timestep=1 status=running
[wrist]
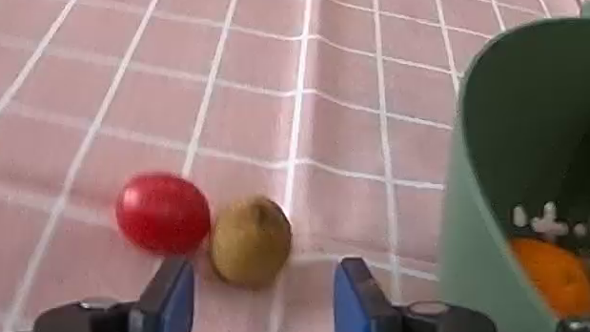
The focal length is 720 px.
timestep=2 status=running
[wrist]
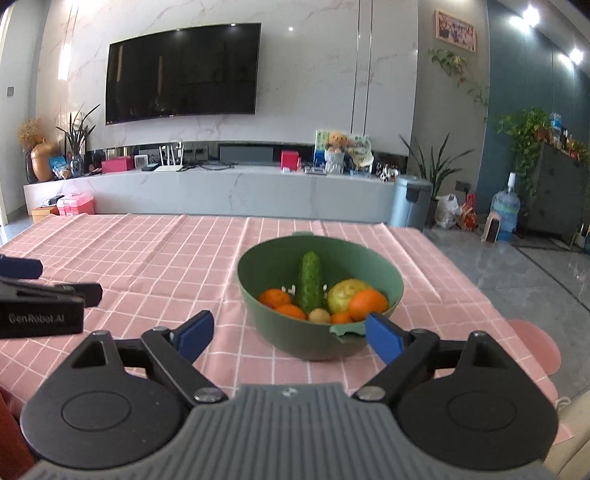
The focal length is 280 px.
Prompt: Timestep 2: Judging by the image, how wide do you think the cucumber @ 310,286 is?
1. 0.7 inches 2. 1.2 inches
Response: 2

